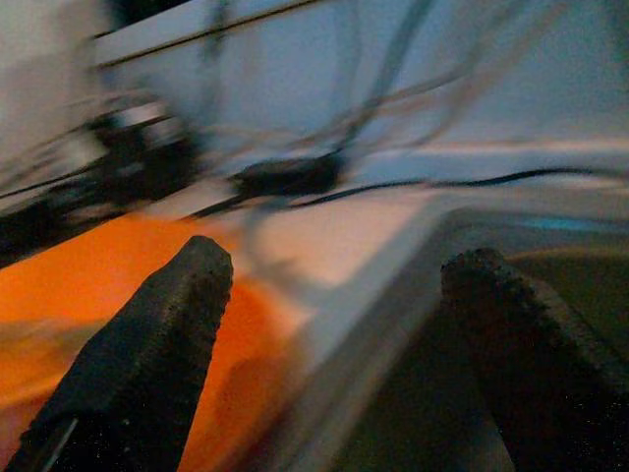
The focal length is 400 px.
Prompt: What's the range from the camera to the surface at (133,347)?
A: 2.4 inches B: 9.9 inches C: 4.9 inches
Response: A

Prompt: What's the range from the camera to the surface at (243,64)?
A: 8.8 inches B: 18.9 inches
Response: B

Prompt: What's the range from the camera to the surface at (495,76)?
A: 26.3 inches B: 13.0 inches
Response: B

Prompt: What's the range from the camera to the surface at (600,346)?
A: 4.3 inches B: 2.4 inches
Response: B

Prompt: What's the range from the camera to the surface at (606,234)?
A: 20.7 inches B: 10.6 inches
Response: B

Prompt: What's the range from the camera to the surface at (525,335)?
A: 1.2 inches B: 1.8 inches C: 0.8 inches D: 2.8 inches
Response: D

